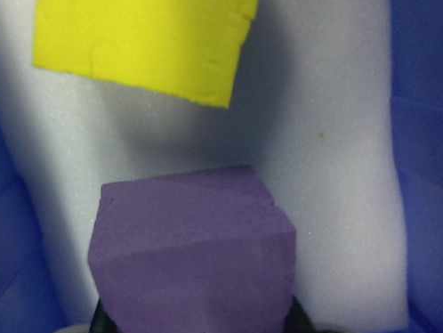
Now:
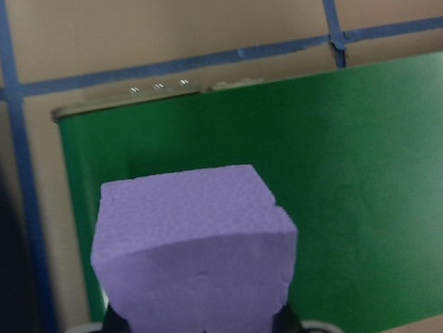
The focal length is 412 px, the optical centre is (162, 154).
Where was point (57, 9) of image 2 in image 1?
out of view
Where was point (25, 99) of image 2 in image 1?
out of view
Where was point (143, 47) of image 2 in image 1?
out of view
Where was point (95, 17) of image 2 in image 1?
out of view
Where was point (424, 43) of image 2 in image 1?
out of view
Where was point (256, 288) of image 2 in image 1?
moved
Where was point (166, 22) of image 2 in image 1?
out of view
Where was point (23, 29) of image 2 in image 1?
out of view
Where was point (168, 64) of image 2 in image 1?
out of view
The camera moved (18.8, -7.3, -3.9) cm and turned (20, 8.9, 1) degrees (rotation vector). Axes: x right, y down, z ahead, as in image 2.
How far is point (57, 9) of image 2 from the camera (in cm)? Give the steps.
In image 1: out of view, so can't triangulate
Estimated depth ≈ 28.4 cm
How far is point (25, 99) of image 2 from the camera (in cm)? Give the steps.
In image 1: out of view, so can't triangulate
Estimated depth ≈ 27.5 cm
